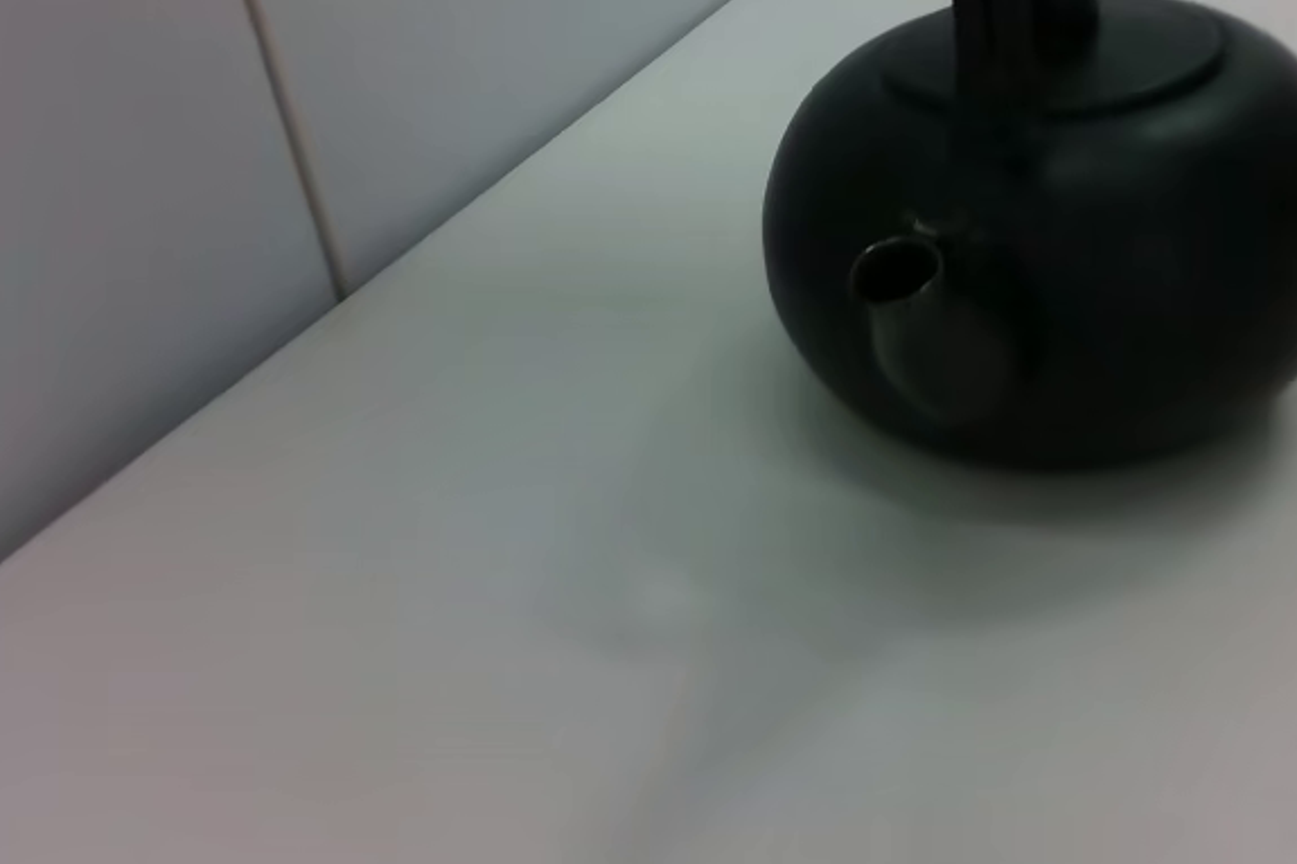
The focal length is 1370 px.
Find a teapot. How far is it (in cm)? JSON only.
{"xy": [1115, 247], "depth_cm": 27.1}
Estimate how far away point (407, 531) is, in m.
0.33
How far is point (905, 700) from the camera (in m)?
0.26
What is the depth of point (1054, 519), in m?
0.30
